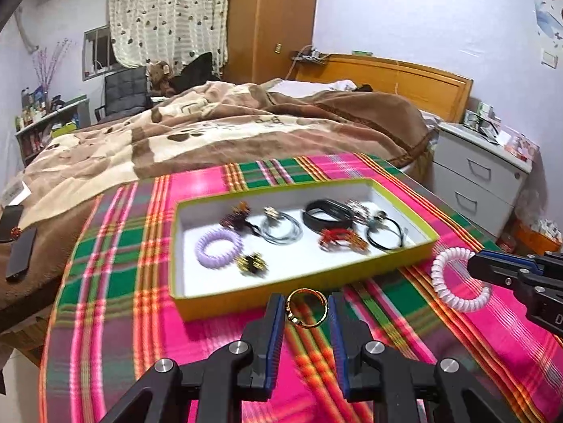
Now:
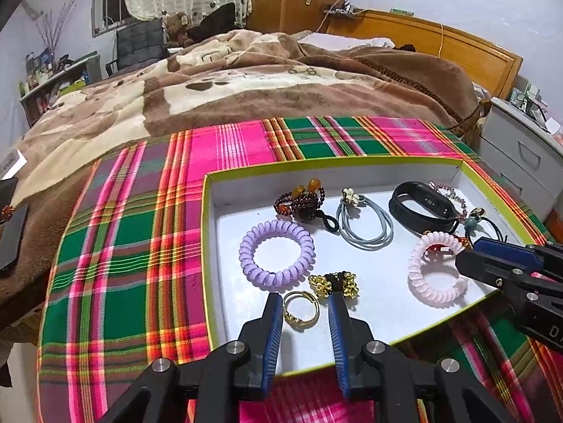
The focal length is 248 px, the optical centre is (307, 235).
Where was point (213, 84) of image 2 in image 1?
[190, 135]
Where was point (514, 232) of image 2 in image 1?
[416, 226]
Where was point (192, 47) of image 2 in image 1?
[172, 98]
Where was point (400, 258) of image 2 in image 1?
[306, 249]
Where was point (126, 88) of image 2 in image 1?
[116, 136]
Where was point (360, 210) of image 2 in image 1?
[279, 221]
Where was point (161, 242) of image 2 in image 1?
[149, 245]
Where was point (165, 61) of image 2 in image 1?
[149, 112]
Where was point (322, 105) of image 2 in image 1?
[279, 149]
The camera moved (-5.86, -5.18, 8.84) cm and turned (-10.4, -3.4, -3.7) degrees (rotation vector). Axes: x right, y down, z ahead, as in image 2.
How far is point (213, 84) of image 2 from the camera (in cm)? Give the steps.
Match in image 1: (190, 135)
Lens distortion: too large to triangulate
Depth ≈ 56.9 cm
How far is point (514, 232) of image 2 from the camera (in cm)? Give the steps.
Match in image 1: (416, 226)
Lens distortion: too large to triangulate
Depth ≈ 19.1 cm
